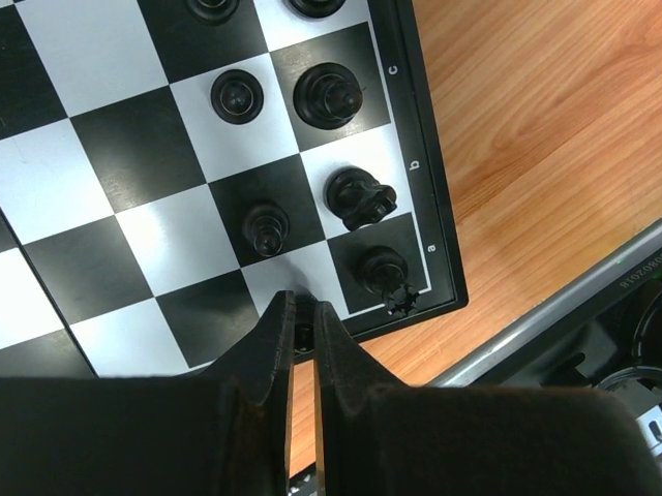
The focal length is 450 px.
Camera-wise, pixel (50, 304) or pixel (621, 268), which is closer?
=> pixel (50, 304)
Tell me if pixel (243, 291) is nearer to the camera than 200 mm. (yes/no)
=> yes
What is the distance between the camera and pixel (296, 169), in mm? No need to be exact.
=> 147 mm
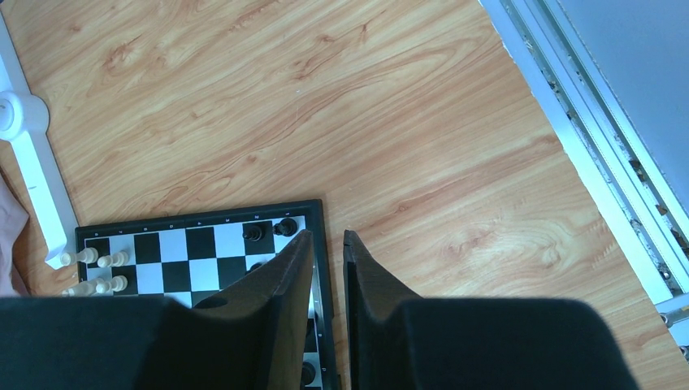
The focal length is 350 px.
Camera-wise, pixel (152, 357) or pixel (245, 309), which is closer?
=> pixel (152, 357)
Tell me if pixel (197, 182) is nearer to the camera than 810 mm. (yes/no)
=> yes
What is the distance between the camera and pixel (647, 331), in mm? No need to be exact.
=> 281 mm
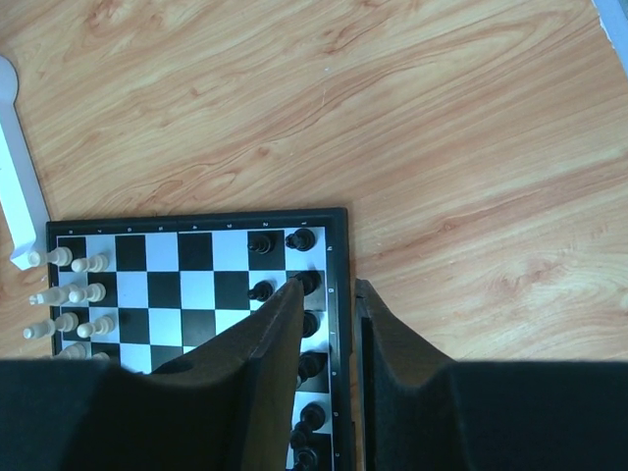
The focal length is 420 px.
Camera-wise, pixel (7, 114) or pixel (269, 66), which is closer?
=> pixel (269, 66)
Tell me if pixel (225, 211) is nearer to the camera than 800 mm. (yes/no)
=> yes
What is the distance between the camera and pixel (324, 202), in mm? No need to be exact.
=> 336 mm
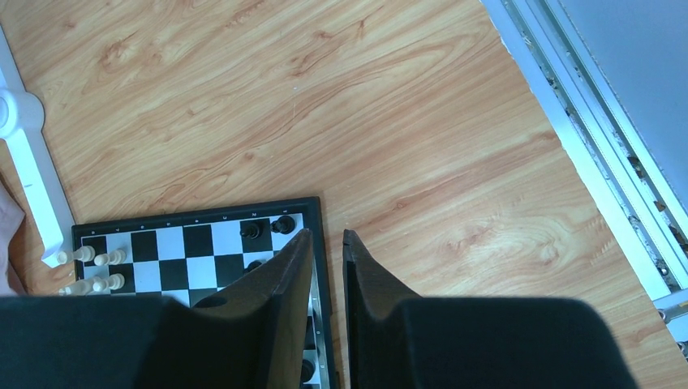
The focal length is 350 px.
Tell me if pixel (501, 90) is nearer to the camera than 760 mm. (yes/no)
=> yes
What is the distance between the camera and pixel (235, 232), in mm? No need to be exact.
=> 340 mm
